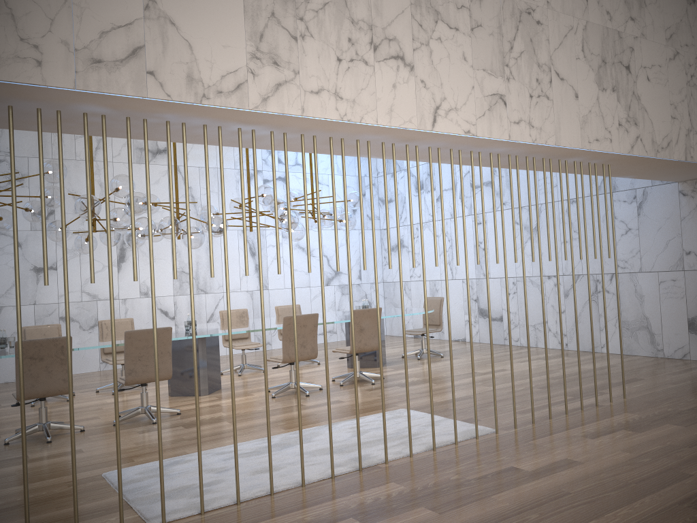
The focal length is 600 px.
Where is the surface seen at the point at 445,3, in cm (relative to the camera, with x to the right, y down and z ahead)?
(77, -203, 476)

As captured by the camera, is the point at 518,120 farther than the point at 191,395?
No

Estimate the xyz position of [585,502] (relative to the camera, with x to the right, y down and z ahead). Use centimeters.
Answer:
(141, 144, 361)

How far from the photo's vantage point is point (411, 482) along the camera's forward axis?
412 cm

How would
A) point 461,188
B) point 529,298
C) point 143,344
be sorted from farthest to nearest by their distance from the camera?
1. point 529,298
2. point 143,344
3. point 461,188

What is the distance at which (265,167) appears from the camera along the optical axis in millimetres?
12706

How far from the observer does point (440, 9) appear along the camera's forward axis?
15.5 ft

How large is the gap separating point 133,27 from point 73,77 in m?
0.46

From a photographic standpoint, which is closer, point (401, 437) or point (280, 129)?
point (280, 129)

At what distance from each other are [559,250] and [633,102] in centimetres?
430

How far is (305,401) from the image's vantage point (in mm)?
7050

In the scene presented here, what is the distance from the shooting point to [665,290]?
8.69 m

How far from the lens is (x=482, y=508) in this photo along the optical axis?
3603mm

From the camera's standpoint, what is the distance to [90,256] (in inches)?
136

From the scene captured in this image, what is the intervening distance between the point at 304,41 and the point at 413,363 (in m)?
6.42

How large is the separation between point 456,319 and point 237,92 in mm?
9285

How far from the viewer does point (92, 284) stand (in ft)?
35.1

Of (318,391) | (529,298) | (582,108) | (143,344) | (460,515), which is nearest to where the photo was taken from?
(460,515)

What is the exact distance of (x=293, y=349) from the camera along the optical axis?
739 centimetres

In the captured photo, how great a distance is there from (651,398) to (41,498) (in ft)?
18.5

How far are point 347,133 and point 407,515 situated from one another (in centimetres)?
267

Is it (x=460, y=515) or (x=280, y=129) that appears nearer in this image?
(x=460, y=515)

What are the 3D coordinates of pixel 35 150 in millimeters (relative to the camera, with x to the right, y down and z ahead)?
(-5348, -1887, 10300)
